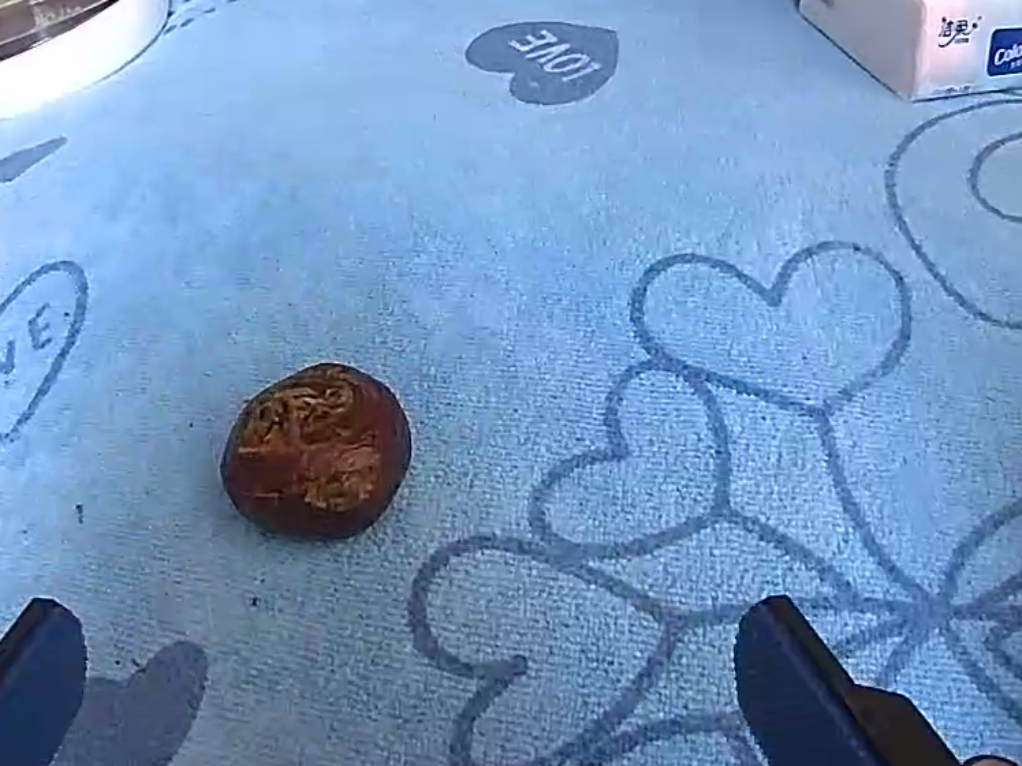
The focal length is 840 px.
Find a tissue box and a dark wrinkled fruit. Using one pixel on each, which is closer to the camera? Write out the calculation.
Tissue box: at (958, 22), depth ≈ 24.4 cm
Dark wrinkled fruit: at (314, 448), depth ≈ 16.7 cm
Compare the depths: 16.7 < 24.4
Closer to the camera: dark wrinkled fruit
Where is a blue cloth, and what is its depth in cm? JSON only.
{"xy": [355, 193], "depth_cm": 26.2}
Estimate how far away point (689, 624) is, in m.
0.148
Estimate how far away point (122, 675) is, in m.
0.158
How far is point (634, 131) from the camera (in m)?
0.267
